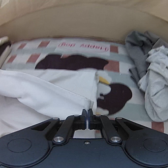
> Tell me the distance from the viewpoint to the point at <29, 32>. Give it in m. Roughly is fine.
0.50
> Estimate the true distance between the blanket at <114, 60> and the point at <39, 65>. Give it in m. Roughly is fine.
0.34
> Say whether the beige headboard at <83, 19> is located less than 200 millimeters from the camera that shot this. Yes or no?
no
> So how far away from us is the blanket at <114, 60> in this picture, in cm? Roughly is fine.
41
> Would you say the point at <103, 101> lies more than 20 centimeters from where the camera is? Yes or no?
yes
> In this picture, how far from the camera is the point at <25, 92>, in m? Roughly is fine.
0.19
